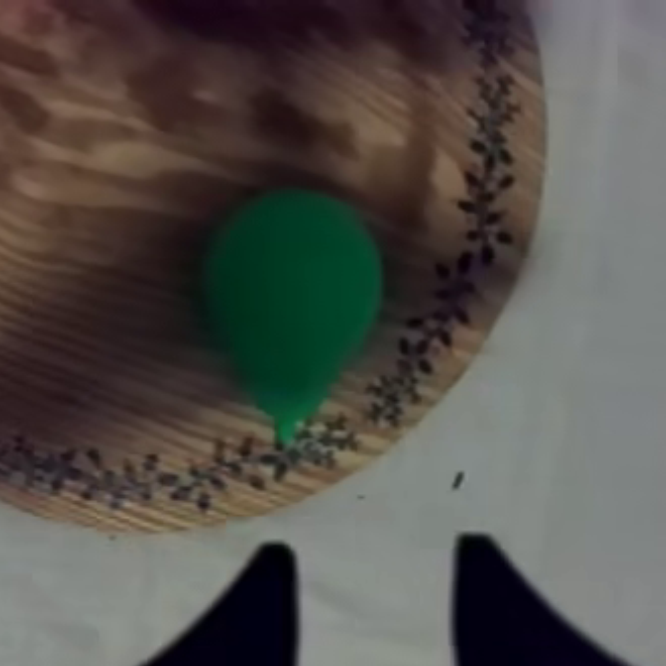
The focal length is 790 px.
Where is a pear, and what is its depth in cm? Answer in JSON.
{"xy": [291, 295], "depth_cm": 24.4}
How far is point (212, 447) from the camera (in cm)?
29.2
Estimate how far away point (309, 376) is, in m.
0.26
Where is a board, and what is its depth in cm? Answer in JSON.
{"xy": [15, 245], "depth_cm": 25.7}
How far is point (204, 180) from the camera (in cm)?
27.2
